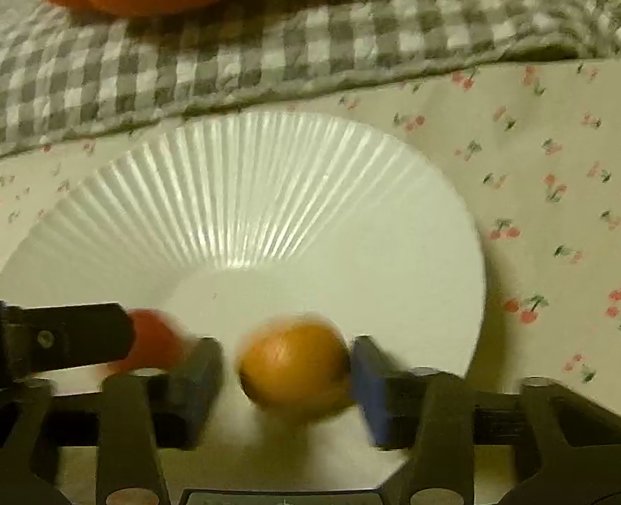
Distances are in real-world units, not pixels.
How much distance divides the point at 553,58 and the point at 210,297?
250mm

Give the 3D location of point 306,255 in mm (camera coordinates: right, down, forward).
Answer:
(-2, 1, 233)

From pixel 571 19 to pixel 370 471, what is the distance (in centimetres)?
31.0

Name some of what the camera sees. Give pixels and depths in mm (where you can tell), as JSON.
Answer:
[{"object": "tomato", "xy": [154, 346]}, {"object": "blurred orange", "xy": [295, 370], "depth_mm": 128}, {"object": "white ribbed plate", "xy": [251, 175], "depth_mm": 256}]

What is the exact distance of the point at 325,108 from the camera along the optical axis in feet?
1.024

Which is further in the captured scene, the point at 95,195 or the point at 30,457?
the point at 95,195

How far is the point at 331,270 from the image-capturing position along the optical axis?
222 mm

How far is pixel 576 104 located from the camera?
269 mm

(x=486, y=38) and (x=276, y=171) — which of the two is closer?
(x=276, y=171)

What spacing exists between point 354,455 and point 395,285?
7.2 centimetres

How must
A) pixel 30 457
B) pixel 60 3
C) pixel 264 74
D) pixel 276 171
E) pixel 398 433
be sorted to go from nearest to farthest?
pixel 30 457 → pixel 398 433 → pixel 276 171 → pixel 264 74 → pixel 60 3

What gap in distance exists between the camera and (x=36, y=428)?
71 mm

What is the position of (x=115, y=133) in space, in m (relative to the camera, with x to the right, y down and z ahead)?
(-0.141, -0.085, 0.349)

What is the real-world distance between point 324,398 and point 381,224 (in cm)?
10.3

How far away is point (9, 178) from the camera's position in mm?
356

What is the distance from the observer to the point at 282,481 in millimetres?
149

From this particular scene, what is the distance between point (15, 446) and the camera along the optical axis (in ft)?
0.211

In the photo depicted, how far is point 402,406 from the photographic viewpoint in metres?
0.096
